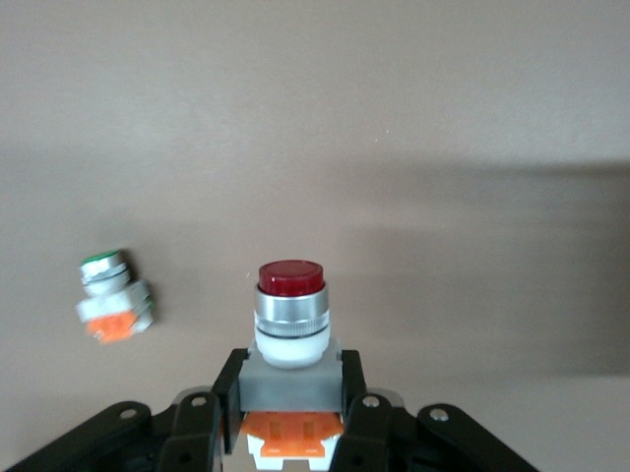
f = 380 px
The point at (526, 200) sits 277 mm from the camera.
From the lens, the point at (188, 21) is about 254 mm away.
The vector from the point at (481, 253) to the point at (188, 21) has a length of 265 mm.
Between the point at (264, 441) and the point at (139, 415), the distance is 49 mm.
The photo places the point at (481, 253) at a depth of 287 mm.
In terms of distance to the camera, between the point at (139, 415) and the point at (129, 256) the larger belongs to the point at (129, 256).
Depth comparison of the point at (264, 441) and the point at (200, 96): the farther is the point at (200, 96).
